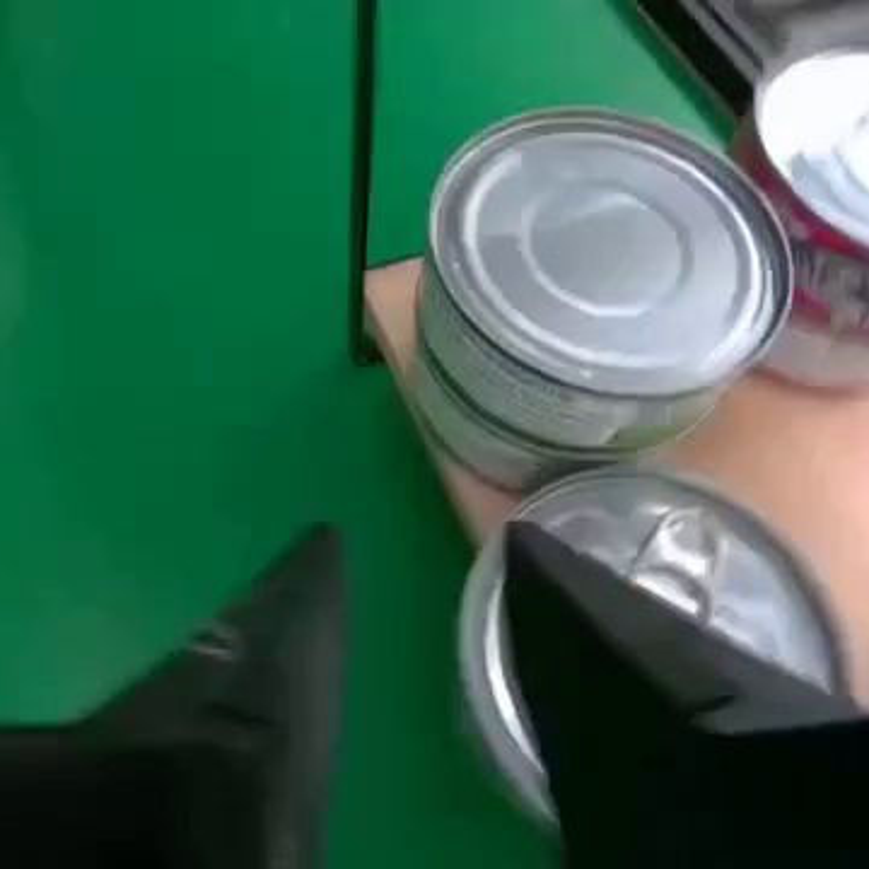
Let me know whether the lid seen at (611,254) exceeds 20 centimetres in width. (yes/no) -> No.
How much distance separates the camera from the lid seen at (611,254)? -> 18.1 centimetres.
